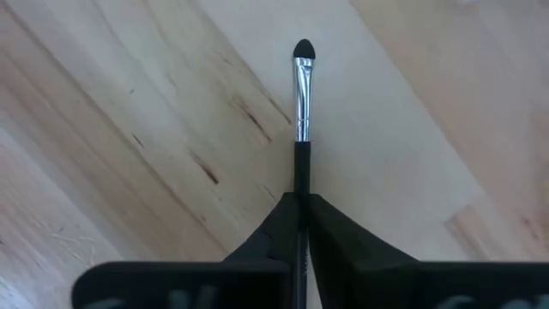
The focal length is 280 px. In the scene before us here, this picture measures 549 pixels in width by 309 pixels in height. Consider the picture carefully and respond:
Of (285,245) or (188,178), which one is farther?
(188,178)

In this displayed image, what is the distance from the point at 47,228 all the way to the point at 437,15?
16.6 centimetres

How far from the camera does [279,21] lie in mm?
98

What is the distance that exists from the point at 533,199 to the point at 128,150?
0.16 metres

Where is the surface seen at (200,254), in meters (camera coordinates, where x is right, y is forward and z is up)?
(-0.029, 0.110, -0.038)

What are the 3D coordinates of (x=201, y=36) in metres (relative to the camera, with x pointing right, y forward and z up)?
(-0.026, 0.098, 0.043)

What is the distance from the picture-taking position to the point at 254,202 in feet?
0.35

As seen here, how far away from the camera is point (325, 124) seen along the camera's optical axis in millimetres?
104

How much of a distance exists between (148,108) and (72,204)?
48 millimetres

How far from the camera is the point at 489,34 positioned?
10.1 cm

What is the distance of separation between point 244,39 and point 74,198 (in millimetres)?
88

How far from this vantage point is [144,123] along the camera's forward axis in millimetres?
102

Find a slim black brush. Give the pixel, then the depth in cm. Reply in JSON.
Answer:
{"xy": [302, 94], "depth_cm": 10.2}

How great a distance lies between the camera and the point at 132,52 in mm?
98

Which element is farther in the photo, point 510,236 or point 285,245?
point 510,236

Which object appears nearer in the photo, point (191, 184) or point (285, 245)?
point (285, 245)

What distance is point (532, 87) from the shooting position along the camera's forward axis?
0.10 meters

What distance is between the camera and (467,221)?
0.11 metres
